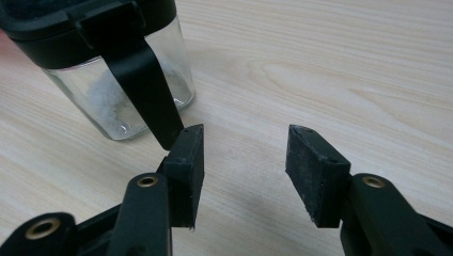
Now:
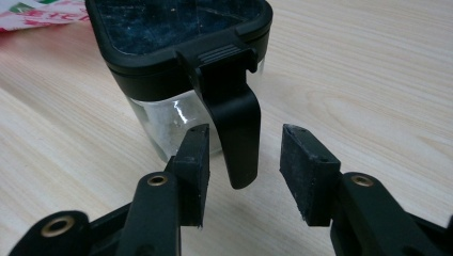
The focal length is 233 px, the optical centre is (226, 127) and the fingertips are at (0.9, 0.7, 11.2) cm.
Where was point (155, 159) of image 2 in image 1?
[101, 138]
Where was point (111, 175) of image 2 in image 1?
[58, 158]
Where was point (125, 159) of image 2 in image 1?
[72, 142]
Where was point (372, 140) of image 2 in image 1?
[307, 97]
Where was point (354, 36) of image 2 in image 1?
[294, 7]
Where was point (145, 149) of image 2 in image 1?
[91, 131]
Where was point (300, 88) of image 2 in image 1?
[242, 59]
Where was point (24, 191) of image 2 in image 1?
out of view
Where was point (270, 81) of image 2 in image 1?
[213, 56]
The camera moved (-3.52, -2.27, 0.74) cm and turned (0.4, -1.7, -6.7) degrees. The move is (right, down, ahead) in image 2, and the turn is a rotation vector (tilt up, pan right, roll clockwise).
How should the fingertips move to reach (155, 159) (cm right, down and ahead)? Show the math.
Match in image 1: (101, 138)
Lens distortion: small
With the camera's turn undone = (101, 138) rotated by (-0.4, 1.7, 6.7) degrees = (109, 125)
Parallax in x = 109 - 155 = -46 px
Pixels from centre = 109 - 226 = -117 px
Depth = (focal length * move right - pixels from centre * move ahead) / parallax = (233 * (-3.52) - (-117) * 0.74) / (-46) = (-820.16 - (-86.58)) / (-46) = -733.58 / (-46) = 15.9 cm
Right of the camera = (x - centre x) * depth / focal length = (155 - 226) * 15.9 / 233 = -4.8 cm
Down from the camera = (y - centre y) * depth / focal length = (159 - 127) * 15.9 / 233 = 2.2 cm
Offset = (right, down, depth) - fingertips = (-4.8, 2.2, 15.9) - (0.9, 0.7, 11.2) = (-5.7, 1.5, 4.7) cm
Would closing now pinch that exact spot? no
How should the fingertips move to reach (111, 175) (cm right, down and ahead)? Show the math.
Match in image 1: (58, 158)
Lens distortion: small
With the camera's turn undone = (58, 158) rotated by (-0.4, 1.7, 6.7) degrees = (66, 140)
Parallax in x = 66 - 111 = -45 px
Pixels from centre = 66 - 226 = -160 px
Depth = (focal length * move right - pixels from centre * move ahead) / parallax = (233 * (-3.52) - (-160) * 0.74) / (-45) = (-820.16 - (-118.4)) / (-45) = -701.76 / (-45) = 15.6 cm
Right of the camera = (x - centre x) * depth / focal length = (111 - 226) * 15.6 / 233 = -7.7 cm
Down from the camera = (y - centre y) * depth / focal length = (175 - 127) * 15.6 / 233 = 3.2 cm
Offset = (right, down, depth) - fingertips = (-7.7, 3.2, 15.6) - (0.9, 0.7, 11.2) = (-8.6, 2.5, 4.4) cm
Would closing now pinch that exact spot? no
